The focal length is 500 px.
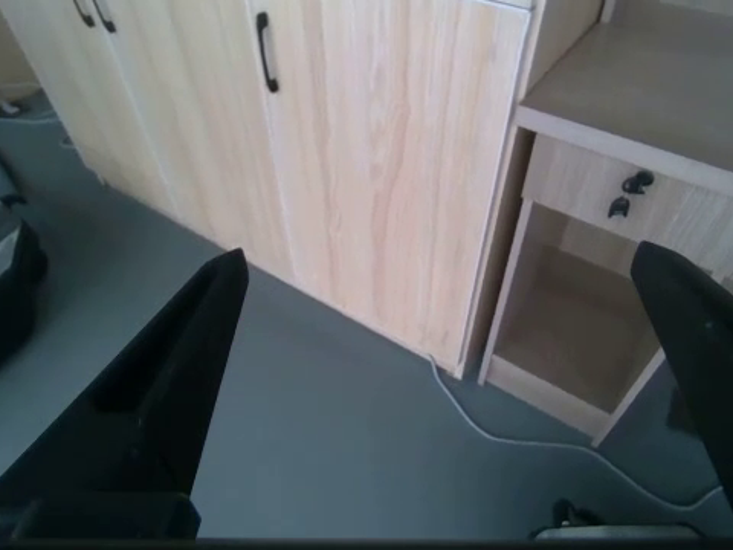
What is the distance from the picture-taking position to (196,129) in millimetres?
1044

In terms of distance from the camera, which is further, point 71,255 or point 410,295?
point 71,255

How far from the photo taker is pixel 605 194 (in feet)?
2.15

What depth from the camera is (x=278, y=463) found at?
1.04m

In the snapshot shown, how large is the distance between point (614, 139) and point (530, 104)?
11.4cm

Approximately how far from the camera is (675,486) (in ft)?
3.18

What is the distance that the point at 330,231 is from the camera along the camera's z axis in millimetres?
1017

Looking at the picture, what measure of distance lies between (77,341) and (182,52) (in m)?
0.72

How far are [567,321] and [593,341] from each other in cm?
6.9

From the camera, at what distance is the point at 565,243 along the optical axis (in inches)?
47.18

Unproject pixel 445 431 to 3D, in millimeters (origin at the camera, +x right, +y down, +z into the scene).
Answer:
(173, 345, 1072)

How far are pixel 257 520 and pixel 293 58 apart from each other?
841 mm

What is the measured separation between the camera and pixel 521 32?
0.58 metres

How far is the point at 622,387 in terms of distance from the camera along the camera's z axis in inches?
38.03

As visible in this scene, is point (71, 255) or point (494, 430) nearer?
point (494, 430)

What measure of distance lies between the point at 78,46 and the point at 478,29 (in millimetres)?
900

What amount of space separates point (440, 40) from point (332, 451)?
2.663ft

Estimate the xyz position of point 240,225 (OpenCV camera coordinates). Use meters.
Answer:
(-0.296, -0.114, 1.197)

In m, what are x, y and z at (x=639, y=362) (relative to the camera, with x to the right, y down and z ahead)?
(0.516, 0.167, 0.909)

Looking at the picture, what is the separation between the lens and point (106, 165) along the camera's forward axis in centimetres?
138.4

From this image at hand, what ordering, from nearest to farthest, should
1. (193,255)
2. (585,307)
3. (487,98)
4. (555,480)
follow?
(487,98)
(555,480)
(585,307)
(193,255)

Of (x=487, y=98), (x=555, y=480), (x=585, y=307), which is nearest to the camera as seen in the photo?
(x=487, y=98)

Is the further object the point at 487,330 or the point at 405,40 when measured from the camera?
the point at 487,330
